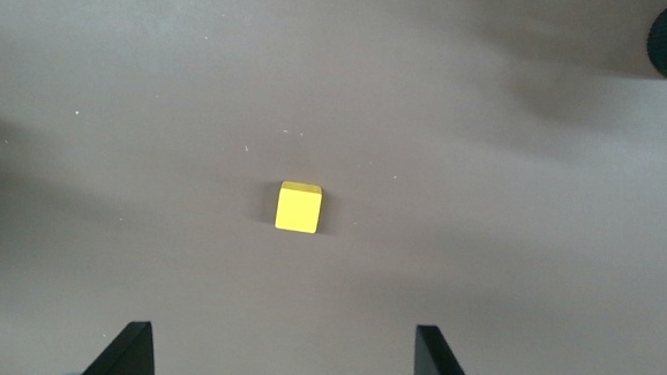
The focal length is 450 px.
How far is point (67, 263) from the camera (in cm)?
59.7
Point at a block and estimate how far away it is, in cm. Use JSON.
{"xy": [299, 208], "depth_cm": 53.0}
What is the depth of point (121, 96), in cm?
55.7
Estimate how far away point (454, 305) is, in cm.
60.1
